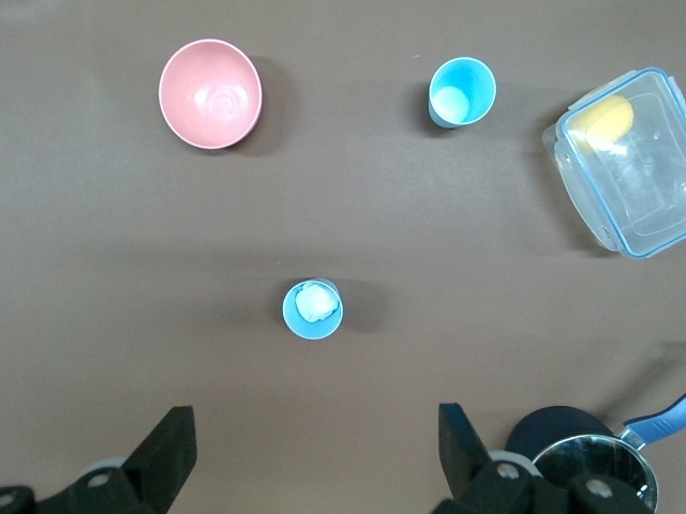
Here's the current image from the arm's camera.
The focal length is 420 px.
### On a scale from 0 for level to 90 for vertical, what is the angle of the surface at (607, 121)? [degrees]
8°

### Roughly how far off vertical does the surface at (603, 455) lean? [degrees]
78°

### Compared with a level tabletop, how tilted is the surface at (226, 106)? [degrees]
1°

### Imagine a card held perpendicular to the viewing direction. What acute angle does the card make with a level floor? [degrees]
8°

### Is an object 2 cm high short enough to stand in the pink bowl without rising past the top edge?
yes

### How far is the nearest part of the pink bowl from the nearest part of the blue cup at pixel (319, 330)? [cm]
21 cm

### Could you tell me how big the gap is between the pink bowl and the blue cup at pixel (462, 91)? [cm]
22 cm

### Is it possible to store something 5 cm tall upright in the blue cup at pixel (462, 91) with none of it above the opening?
yes

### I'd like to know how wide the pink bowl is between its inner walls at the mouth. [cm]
12 cm

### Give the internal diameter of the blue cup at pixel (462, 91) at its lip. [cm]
7 cm

